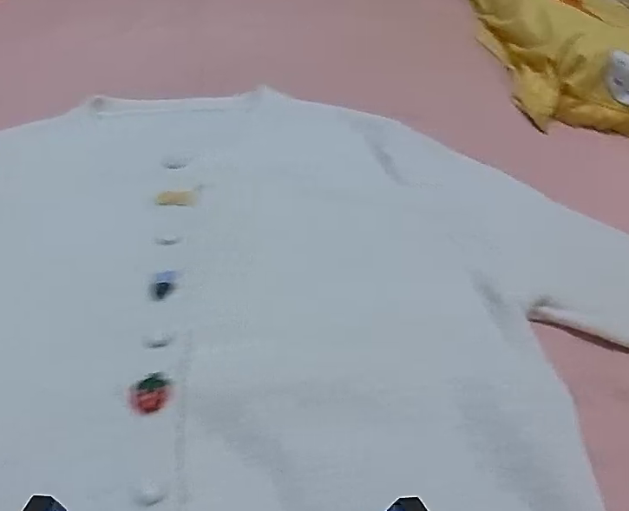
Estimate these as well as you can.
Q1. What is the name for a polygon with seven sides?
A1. A heptagon

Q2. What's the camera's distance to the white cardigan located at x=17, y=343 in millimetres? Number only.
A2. 276

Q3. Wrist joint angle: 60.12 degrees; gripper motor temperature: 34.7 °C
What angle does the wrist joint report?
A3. The wrist joint reports an angle of 60.12 degrees.

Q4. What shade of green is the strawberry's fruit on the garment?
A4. The strawberry's fruit is red, not green; only its leafy top is green.

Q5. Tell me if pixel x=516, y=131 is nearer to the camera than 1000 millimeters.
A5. Yes.

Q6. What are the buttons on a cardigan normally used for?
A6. Fastening the front closed

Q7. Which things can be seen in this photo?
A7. A white cardigan with buttons and small decorations, a crumpled yellow fabric item, a pink cloth surface and the dark tips of a gripper are in view.

